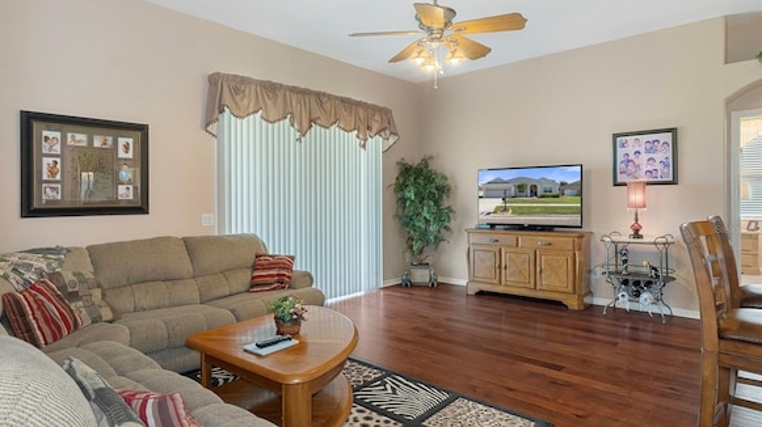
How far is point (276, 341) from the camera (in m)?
2.469
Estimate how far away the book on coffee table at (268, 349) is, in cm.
240.2
